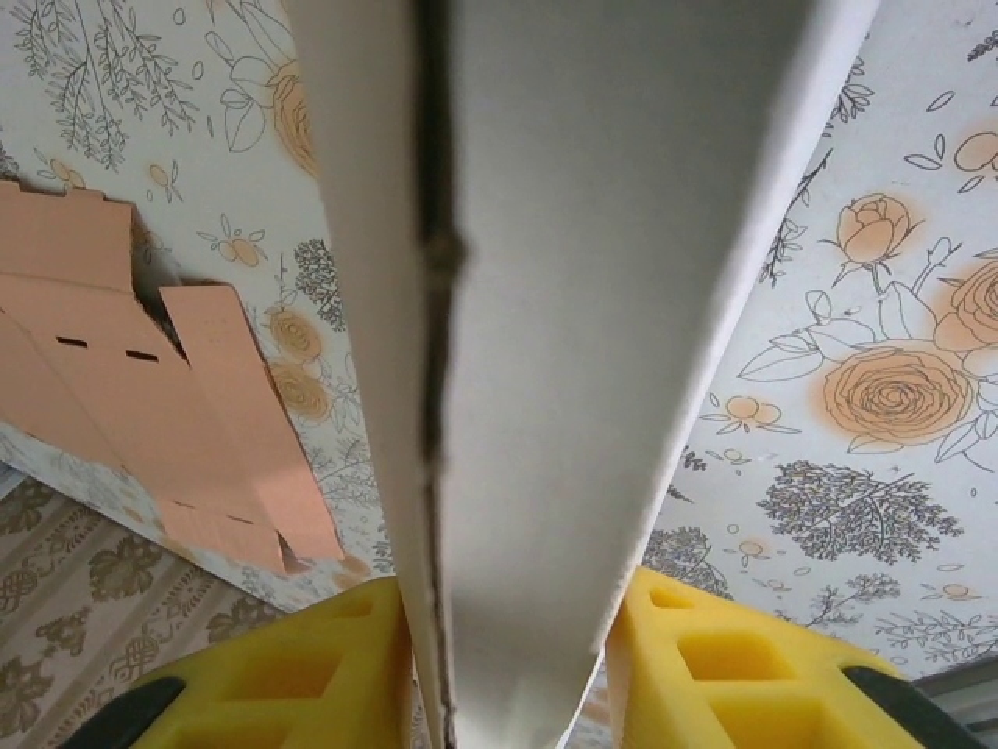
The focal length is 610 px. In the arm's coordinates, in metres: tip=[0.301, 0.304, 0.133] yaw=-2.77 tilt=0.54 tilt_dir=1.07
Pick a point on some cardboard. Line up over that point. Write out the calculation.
Cardboard: pixel (99, 383)
Going straight down, the gripper lands at: (511, 606)
Gap right in the image ≈ -0.287 m
Gap up in the image ≈ -0.146 m, after correcting for the viewing angle (in raw pixels, the point is above the landing spot)
Image right, in the arm's axes = (cos(yaw), sin(yaw)) = (cos(-2.77), sin(-2.77)) = (-0.932, -0.363)
Image up, in the arm's axes = (-sin(yaw), cos(yaw)) = (0.363, -0.932)
Move = gap right × image right + gap up × image up = -0.287 × (-0.932, -0.363) + (-0.146) × (0.363, -0.932) = (0.214, 0.240) m
New position = tip + move = (0.301, 0.304) + (0.214, 0.240) = (0.515, 0.544) m
Distance to move = √(0.214² + 0.240²) = 0.322 m
Lined up already (within 0.02 m)? 0.322 ≥ 0.02, so no
